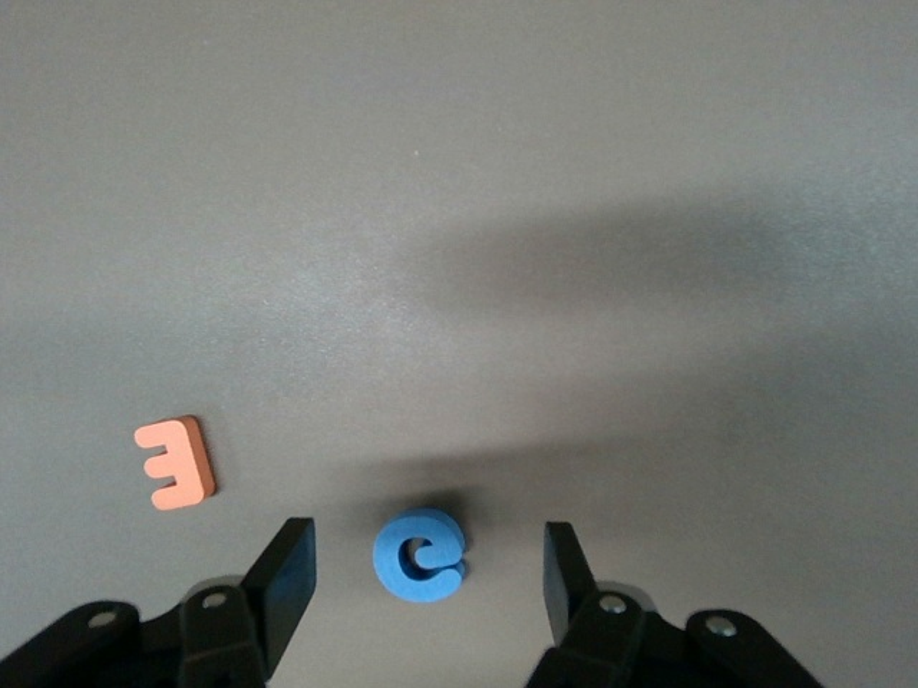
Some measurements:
Per the end effector's camera, does it need to go up or down to point at the orange-pink letter? Should be up.
Need the left-right offset of the orange-pink letter wrt the fingertips. It's 9.0 cm to the left.
Suppose you drive the end effector forward by 2 cm. Would you still come up short of the orange-pink letter? Reply YES or NO. YES
